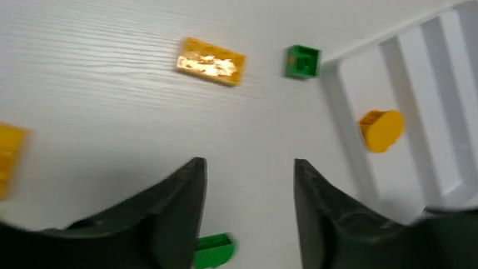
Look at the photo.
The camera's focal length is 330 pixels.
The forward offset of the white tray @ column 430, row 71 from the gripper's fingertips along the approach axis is 0.27 meters.
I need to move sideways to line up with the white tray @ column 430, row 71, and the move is 0.24 meters to the right.
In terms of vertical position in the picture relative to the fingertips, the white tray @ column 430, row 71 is further up.
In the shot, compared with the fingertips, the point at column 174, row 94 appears higher.
